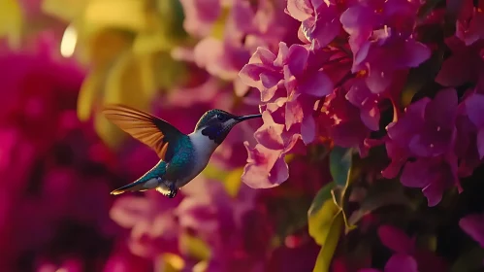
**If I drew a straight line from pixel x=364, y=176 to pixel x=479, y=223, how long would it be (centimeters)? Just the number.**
8.7

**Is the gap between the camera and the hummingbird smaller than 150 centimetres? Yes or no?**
yes

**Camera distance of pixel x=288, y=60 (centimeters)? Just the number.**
58.1

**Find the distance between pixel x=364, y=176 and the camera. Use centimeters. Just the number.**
70.2

